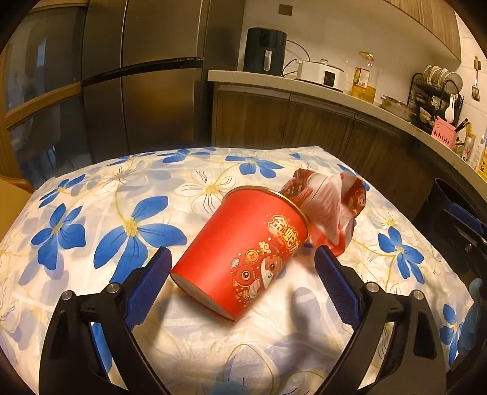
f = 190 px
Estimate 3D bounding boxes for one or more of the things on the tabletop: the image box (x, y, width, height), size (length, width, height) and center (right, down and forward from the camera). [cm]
1. red paper cup: [171, 186, 139, 135]; [7.8, 6.2, 6.3]; [0.1, 4.3, 12.1] cm

